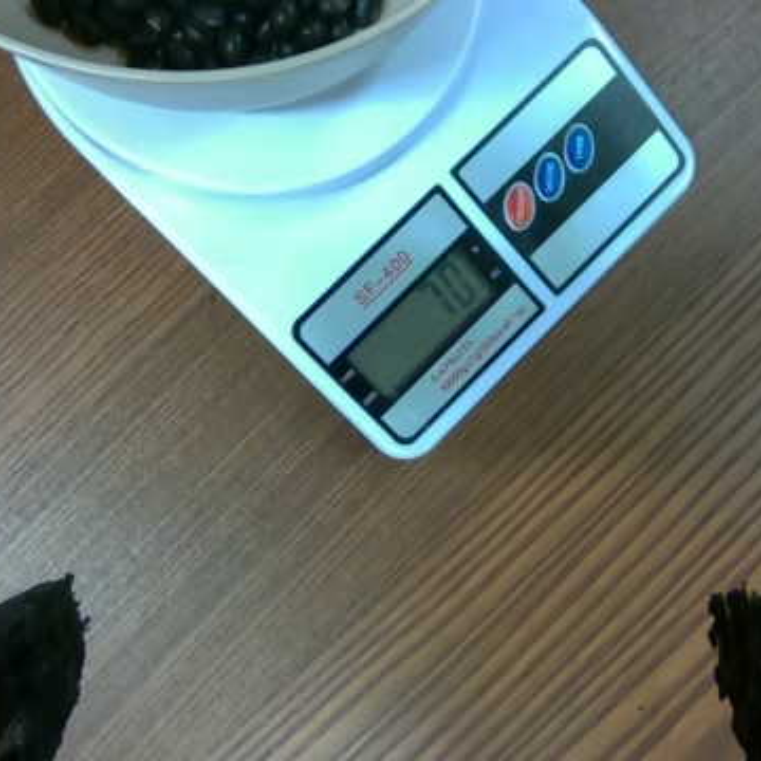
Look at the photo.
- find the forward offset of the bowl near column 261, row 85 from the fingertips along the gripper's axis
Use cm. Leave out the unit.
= 8.4
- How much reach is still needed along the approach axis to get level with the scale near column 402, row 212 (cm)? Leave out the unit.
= 15.0
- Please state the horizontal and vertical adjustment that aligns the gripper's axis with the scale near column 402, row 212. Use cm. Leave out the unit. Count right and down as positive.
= (-0.4, -2.4)
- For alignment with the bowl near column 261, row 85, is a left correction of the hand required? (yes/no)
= yes
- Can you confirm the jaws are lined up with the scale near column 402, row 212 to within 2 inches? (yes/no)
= yes
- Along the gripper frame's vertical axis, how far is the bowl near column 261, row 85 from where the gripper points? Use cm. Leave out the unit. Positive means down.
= -6.5
